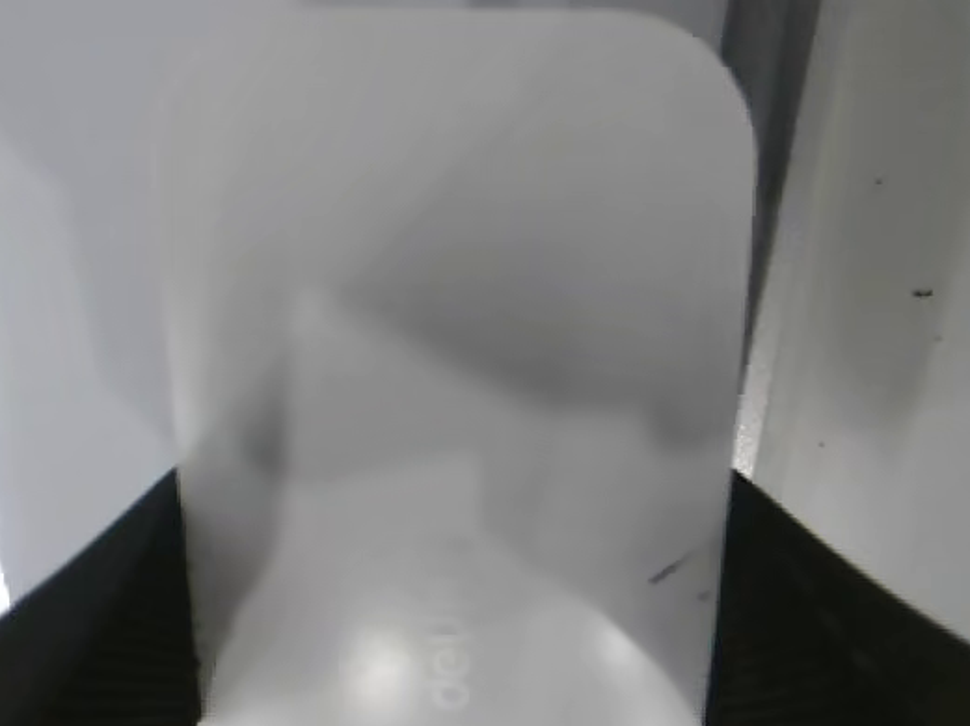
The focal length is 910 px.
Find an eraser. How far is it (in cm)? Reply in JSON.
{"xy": [455, 345], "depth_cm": 9.7}
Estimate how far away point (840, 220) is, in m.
0.169
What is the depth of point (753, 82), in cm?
15.9
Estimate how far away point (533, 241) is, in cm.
9.4
